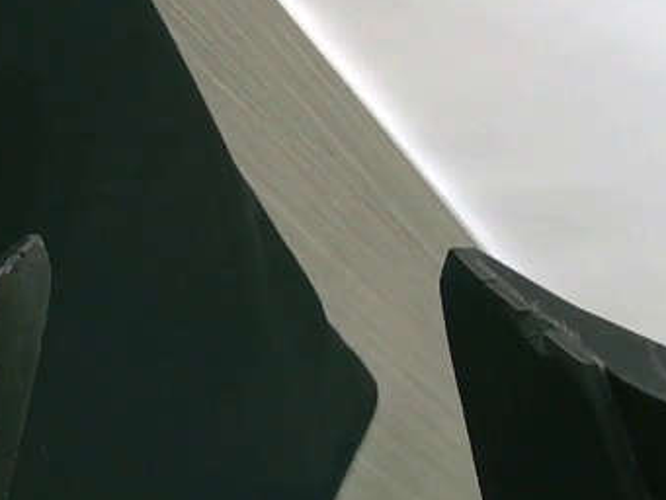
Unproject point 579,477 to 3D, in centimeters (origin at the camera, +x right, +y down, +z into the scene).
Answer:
(2.8, 2.6, 9.4)

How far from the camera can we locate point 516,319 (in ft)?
0.367

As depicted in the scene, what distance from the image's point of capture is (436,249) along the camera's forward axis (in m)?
0.598

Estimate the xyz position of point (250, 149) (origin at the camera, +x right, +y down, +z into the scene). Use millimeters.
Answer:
(-50, -61, 461)

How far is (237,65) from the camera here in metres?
0.456

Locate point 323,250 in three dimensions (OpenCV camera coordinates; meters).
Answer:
(-0.007, 0.000, 0.504)

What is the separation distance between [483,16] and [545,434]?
0.389m

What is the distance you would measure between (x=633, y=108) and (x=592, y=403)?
428 millimetres

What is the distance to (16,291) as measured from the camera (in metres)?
0.125

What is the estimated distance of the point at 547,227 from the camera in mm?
611

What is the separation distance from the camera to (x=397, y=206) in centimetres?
56.6

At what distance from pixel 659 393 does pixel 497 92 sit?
0.444 meters

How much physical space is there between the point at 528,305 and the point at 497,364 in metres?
0.013

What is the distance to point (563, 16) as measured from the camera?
0.432 meters

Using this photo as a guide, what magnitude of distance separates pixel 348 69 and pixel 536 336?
44.5 centimetres

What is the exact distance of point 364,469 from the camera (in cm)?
52.4

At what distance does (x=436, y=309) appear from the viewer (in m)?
0.593

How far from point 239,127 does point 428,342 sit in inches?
9.01
